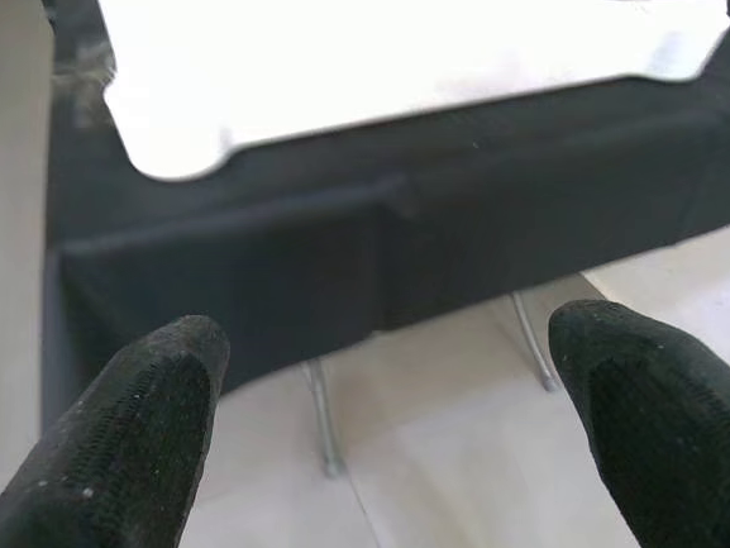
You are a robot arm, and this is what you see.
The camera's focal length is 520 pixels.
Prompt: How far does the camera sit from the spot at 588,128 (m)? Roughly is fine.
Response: 0.30m

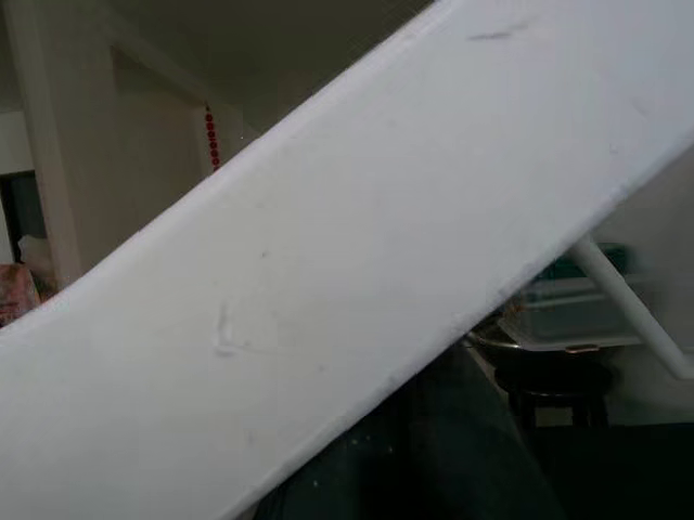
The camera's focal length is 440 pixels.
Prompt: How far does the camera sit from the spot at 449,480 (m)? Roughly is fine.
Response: 0.07m

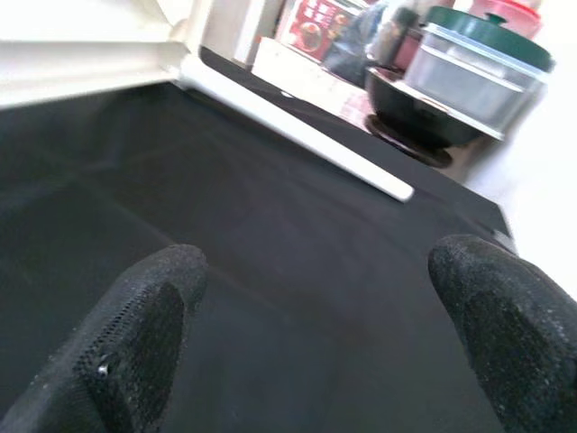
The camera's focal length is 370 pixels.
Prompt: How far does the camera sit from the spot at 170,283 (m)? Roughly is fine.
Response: 0.08m

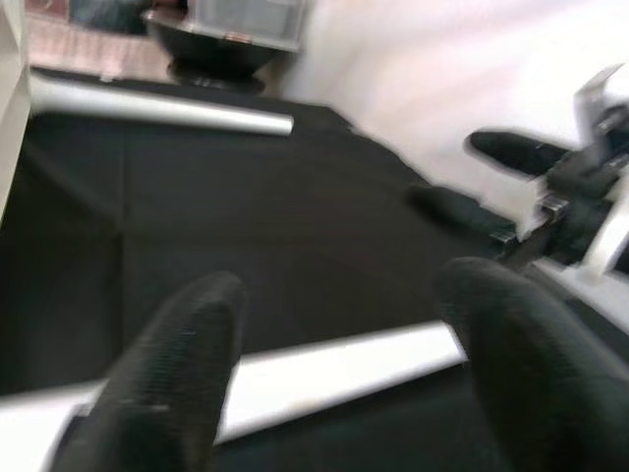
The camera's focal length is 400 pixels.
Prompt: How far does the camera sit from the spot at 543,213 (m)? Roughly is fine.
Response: 0.22m

